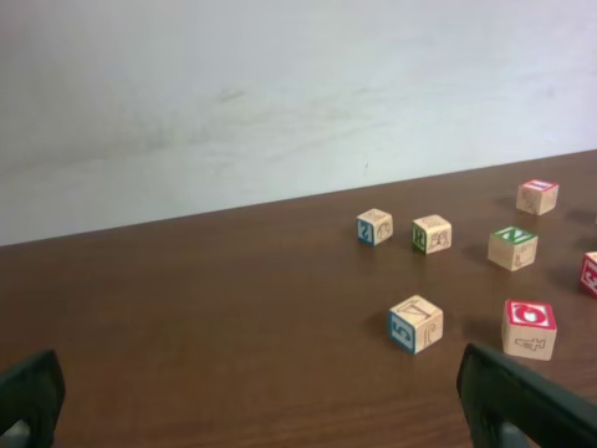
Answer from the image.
Along the camera's viewing axis, the point at <322, 41> is 54 centimeters out.
The point at <387, 397> and the point at <277, 398> sit about 8 centimeters from each other.
The segment joining the point at <322, 41> and the point at <309, 321> has a length of 37 centimeters.
The distance from the camera to the point at <443, 146> is 63 centimeters.
The z-distance from the camera to the point at <128, 252> is 55 centimeters.
The point at <387, 397> is at a depth of 30 centimeters.
Relative to the camera, the point at <188, 349> sits at a depth of 37 centimeters.
